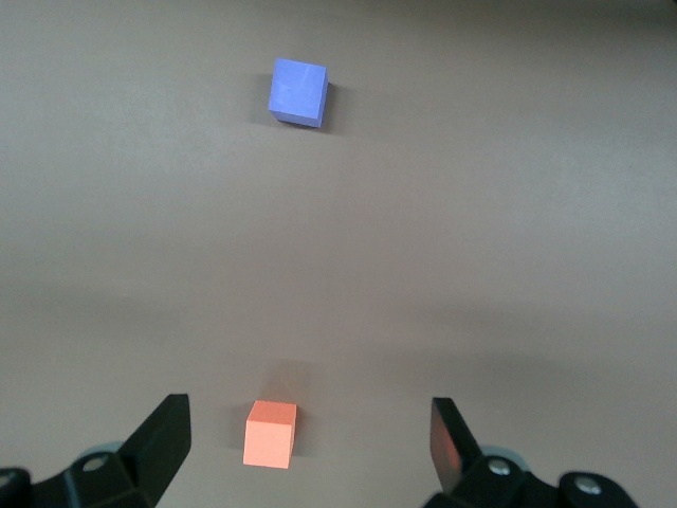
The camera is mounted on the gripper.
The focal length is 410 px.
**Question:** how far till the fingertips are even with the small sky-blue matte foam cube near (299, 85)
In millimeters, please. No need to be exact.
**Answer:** 337 millimeters

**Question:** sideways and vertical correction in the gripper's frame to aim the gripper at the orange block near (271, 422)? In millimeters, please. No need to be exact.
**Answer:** Left: 78 millimeters and down: 204 millimeters

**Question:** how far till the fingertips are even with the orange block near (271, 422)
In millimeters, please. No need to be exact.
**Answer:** 356 millimeters

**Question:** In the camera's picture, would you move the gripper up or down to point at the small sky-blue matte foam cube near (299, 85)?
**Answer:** Up

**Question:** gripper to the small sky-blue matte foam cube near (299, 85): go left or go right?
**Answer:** Left

